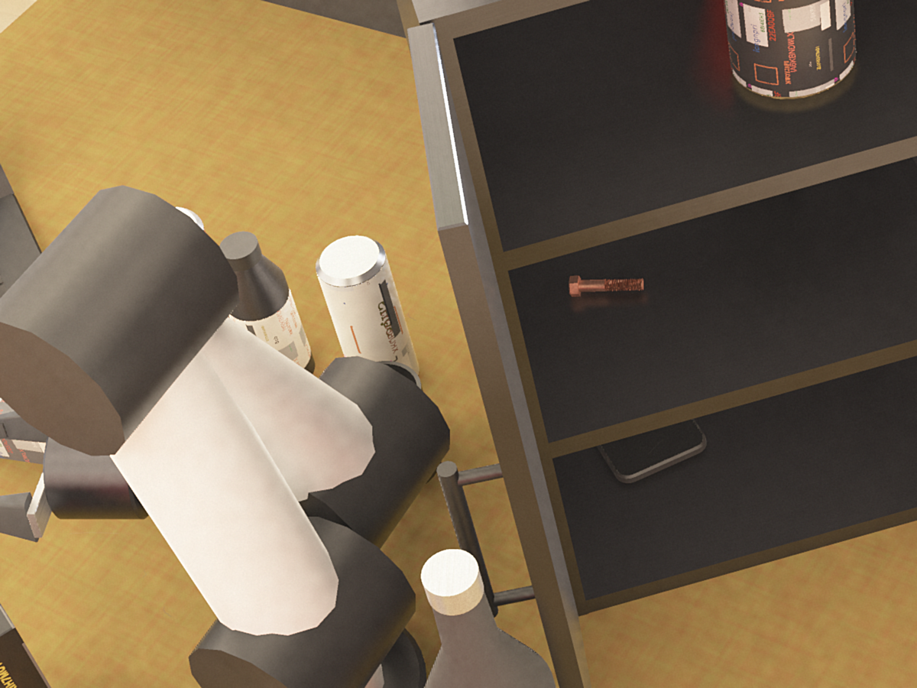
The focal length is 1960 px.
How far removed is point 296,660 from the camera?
120.2 cm

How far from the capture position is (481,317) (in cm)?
92.1

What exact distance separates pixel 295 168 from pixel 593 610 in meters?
0.572

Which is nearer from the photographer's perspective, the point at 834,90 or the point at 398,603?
the point at 834,90

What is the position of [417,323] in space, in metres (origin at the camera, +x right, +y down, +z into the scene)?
(-0.033, -0.016, 1.581)

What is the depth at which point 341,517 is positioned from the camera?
1266 millimetres

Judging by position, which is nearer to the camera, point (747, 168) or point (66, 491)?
point (747, 168)

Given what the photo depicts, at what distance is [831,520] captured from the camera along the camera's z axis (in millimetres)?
1350

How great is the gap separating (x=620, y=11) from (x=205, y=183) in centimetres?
61.6

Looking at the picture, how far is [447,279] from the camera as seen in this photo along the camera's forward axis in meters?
1.610

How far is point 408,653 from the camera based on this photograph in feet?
4.314

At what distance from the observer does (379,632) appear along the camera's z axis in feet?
4.090

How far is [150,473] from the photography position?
1120 millimetres

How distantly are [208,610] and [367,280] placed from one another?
266mm

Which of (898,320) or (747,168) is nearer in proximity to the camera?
(747,168)

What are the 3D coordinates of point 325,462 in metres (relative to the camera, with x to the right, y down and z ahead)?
(-0.084, 0.075, 1.247)

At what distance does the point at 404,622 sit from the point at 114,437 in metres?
0.292
